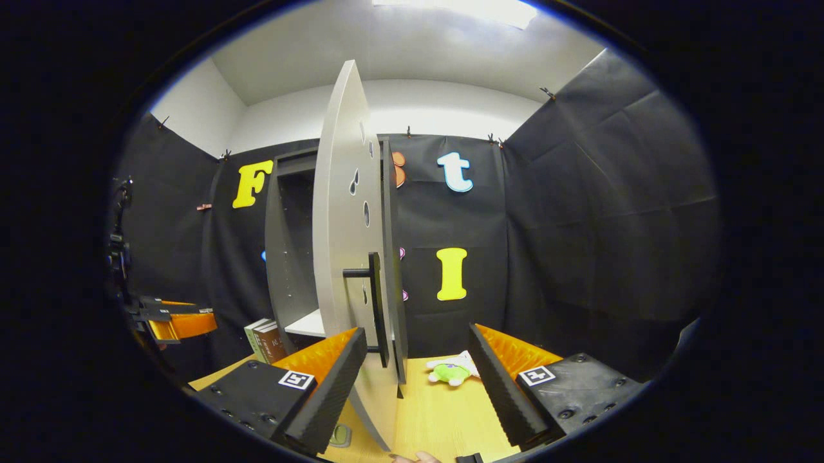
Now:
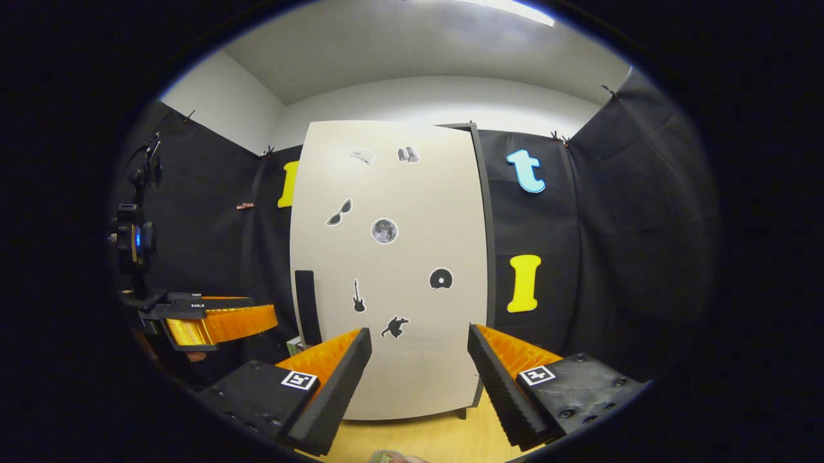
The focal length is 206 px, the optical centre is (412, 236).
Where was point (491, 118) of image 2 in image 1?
[430, 122]
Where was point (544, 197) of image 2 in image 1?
[472, 196]
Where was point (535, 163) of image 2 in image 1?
[465, 165]
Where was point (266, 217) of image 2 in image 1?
[222, 217]
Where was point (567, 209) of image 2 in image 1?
[496, 206]
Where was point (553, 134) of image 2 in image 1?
[490, 136]
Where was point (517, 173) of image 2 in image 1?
[446, 174]
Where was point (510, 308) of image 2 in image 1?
[440, 297]
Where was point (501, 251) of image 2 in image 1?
[426, 244]
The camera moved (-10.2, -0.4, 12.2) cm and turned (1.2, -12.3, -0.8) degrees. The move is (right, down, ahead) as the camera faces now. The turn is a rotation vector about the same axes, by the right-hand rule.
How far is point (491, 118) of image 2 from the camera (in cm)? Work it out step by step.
Match in image 1: (430, 122)
Lens distortion: too large to triangulate
Depth by eye ≈ 100.7 cm
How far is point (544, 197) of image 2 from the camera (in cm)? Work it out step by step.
Match in image 1: (472, 196)
Lens distortion: too large to triangulate
Depth by eye ≈ 81.4 cm
